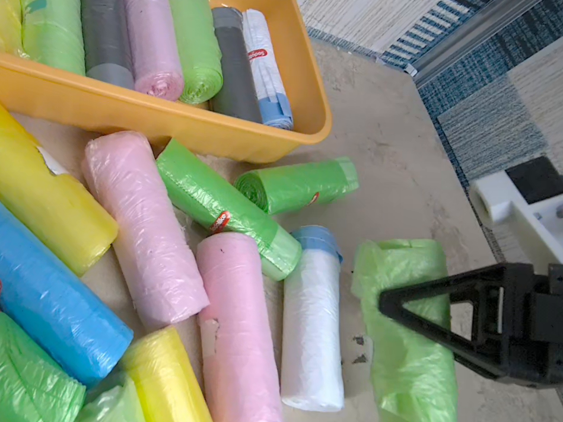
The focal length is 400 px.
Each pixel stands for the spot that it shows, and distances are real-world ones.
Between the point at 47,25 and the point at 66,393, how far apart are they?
0.241 meters

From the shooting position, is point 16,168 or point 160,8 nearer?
point 16,168

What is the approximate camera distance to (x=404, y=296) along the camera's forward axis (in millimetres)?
334

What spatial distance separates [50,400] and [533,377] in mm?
289

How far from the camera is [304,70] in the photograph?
0.446 meters

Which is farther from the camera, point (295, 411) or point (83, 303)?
point (295, 411)

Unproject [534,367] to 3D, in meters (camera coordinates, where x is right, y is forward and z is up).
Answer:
(0.146, 0.300, -0.092)

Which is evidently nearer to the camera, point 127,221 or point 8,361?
point 8,361

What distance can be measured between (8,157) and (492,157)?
73.9 cm

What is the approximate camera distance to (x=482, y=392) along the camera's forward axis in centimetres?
52.7

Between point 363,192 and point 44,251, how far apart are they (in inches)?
16.11

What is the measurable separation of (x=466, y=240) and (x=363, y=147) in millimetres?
202

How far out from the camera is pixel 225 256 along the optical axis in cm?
29.7

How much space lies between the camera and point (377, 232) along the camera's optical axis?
0.526 m

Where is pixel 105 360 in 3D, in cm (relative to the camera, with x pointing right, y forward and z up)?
(-9.9, 20.6, -8.0)

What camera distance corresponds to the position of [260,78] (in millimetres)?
431

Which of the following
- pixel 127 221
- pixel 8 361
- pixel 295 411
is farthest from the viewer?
pixel 295 411

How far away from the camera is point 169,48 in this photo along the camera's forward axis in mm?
333

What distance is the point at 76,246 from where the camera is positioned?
22.3cm

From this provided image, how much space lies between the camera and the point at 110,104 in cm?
26.0

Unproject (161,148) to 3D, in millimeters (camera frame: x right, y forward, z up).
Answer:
(-105, 336, 52)

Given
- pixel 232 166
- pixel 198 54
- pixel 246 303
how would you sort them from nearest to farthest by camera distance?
pixel 246 303 → pixel 198 54 → pixel 232 166

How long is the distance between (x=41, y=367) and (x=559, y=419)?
64.9cm
